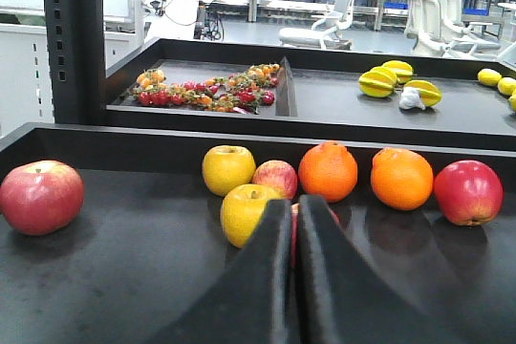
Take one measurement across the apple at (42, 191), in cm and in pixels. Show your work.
True size: about 8.9 cm
Edge pixels: (42, 161), (42, 234)
Size in pixels = 234 - 161 = 73 px
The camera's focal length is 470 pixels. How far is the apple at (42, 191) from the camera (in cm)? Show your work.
Distance = focal length * true size / size in pixels = 470 * 8.9 / 73 = 57.3 cm
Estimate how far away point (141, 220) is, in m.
0.642
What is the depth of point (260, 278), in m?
0.081
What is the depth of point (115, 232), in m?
0.609
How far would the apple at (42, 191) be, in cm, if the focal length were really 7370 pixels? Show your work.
Distance = focal length * true size / size in pixels = 7370 * 8.9 / 73 = 898.5 cm
